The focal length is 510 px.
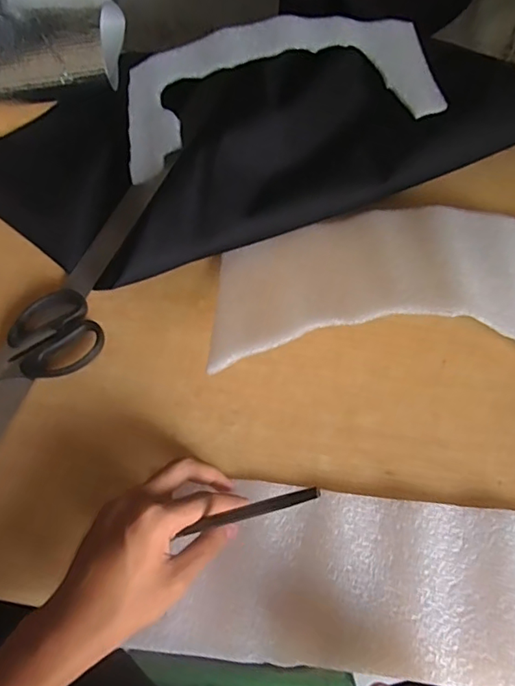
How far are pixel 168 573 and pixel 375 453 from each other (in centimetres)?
18.5

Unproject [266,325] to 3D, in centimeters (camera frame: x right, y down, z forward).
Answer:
(0.7, -1.4, 40.9)

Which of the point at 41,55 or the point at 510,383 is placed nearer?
the point at 510,383

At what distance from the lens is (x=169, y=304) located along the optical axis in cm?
46.9

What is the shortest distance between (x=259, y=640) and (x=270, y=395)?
178mm

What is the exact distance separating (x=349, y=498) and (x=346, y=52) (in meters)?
0.405

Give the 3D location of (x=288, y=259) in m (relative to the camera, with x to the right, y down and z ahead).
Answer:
(0.027, -0.073, 0.451)

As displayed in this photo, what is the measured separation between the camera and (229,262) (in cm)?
47.0

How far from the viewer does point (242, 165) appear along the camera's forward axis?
17.77 inches

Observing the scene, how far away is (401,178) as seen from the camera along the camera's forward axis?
1.602 ft

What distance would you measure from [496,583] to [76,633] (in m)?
0.276

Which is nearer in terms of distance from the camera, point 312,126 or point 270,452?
point 270,452

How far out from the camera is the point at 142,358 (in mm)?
447

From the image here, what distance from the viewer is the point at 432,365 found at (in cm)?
44.1

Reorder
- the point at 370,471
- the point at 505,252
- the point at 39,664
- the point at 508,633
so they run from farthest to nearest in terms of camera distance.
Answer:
the point at 505,252, the point at 370,471, the point at 508,633, the point at 39,664

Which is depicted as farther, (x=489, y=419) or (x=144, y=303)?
(x=144, y=303)

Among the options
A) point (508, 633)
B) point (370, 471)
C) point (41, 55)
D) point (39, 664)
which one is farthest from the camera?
point (41, 55)

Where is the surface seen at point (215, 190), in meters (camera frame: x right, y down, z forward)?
(-0.036, -0.132, 0.445)

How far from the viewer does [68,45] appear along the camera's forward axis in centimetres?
51.0

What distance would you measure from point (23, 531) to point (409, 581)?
0.946 feet

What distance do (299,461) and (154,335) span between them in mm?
168

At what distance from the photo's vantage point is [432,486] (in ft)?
1.310

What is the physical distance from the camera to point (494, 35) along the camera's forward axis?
1.094 m
